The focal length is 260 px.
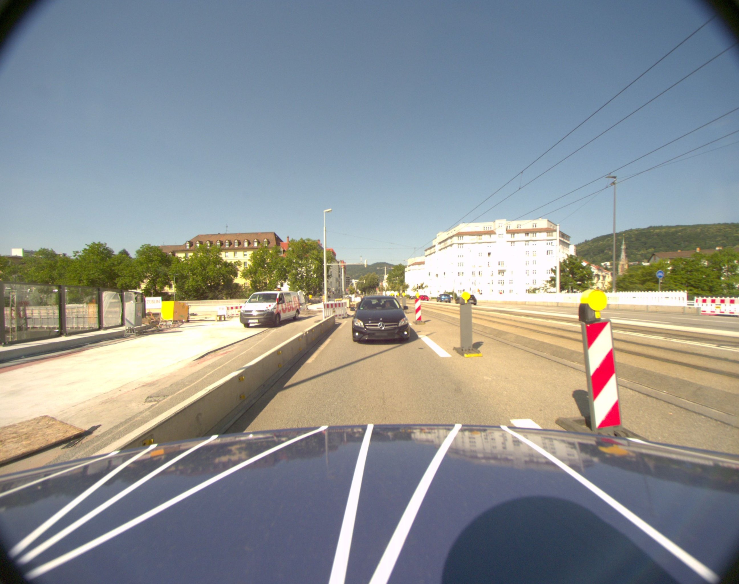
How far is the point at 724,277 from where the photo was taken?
51.3 meters

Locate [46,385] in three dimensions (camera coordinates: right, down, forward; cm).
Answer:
(-672, 186, 538)

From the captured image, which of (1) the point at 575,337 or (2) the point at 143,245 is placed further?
(2) the point at 143,245

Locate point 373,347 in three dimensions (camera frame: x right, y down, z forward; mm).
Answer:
(65, 1587, 7834)

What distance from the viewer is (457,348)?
7473 millimetres

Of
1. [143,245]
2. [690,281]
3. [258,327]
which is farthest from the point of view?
[143,245]

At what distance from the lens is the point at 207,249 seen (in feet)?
228

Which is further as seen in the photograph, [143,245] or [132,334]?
[143,245]

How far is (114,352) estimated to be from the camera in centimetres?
841

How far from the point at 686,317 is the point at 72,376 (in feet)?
88.0

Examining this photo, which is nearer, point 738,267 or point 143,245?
point 738,267

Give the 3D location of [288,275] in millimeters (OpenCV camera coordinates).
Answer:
(-22396, -5172, 70787)

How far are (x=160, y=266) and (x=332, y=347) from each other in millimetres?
79895

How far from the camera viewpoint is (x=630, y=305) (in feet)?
65.0

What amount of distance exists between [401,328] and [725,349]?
299 inches

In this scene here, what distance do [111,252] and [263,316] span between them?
290 ft

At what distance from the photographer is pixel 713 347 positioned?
6431 mm

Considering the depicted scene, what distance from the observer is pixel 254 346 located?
29.2ft

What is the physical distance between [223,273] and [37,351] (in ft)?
216

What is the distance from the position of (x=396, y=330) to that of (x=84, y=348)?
418 inches

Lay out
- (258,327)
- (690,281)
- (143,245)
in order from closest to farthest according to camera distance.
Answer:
(258,327), (690,281), (143,245)

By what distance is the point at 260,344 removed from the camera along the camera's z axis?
908 centimetres

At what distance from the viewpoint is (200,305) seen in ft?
127
